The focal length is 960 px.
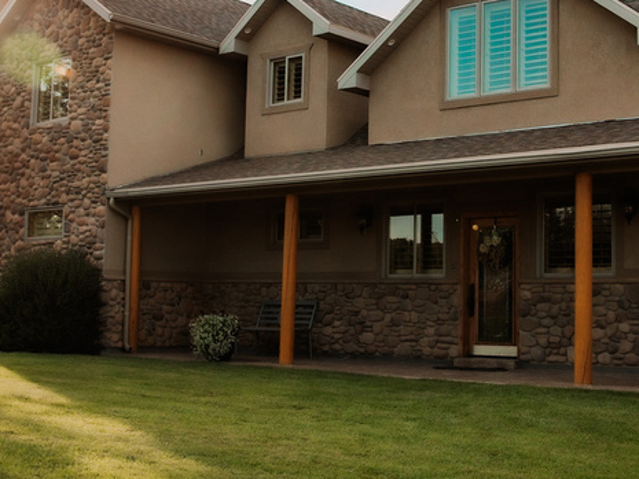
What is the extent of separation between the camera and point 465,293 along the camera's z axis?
47.7 ft

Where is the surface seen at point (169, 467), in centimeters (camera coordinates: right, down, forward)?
(-90, 138, 600)

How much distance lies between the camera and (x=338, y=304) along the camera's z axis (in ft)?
52.9

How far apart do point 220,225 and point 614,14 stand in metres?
8.59

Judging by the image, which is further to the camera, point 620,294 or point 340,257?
point 340,257

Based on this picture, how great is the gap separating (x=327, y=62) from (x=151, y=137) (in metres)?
3.53

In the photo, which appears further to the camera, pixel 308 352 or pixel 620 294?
pixel 308 352

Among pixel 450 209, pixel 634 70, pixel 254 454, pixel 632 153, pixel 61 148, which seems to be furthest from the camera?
pixel 61 148

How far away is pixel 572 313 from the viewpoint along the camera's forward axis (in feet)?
43.9

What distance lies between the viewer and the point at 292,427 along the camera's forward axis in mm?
8093

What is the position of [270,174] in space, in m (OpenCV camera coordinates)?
(-0.72, -0.96, 14.44)

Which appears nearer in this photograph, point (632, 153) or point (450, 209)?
point (632, 153)

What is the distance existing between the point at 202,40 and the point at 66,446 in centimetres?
1251

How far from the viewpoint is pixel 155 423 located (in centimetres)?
790

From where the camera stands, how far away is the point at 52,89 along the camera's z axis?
1850 centimetres

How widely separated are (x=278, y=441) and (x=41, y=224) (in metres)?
12.2

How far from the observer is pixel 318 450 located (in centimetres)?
700

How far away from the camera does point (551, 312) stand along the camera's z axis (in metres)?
13.6

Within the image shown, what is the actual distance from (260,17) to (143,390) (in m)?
8.96

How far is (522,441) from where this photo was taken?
7675 mm

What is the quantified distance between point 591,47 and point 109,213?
8647 mm

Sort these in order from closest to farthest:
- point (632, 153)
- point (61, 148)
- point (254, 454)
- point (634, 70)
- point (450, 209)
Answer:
point (254, 454), point (632, 153), point (634, 70), point (450, 209), point (61, 148)

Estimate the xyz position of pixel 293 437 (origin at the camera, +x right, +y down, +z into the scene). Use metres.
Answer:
(-0.19, 1.53, 7.58)
